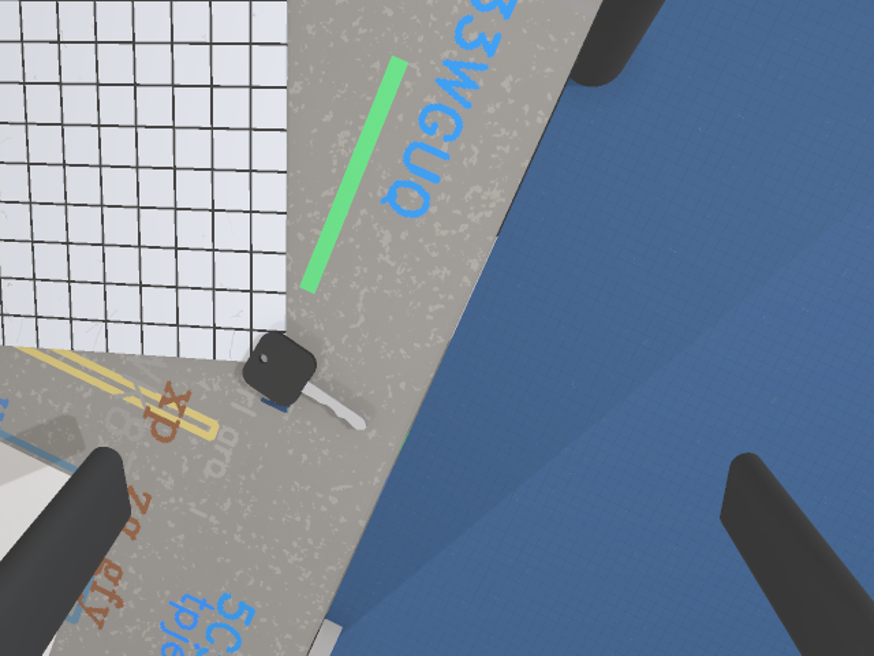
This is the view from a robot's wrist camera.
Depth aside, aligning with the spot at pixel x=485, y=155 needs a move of 2.3 cm right and 2.8 cm up.
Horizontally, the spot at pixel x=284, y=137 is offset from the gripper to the left.
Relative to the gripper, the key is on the left.
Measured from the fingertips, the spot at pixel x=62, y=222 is 26.8 cm away.
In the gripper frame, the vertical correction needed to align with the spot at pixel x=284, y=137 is 3.4 cm up.
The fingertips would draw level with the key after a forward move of 17.8 cm.
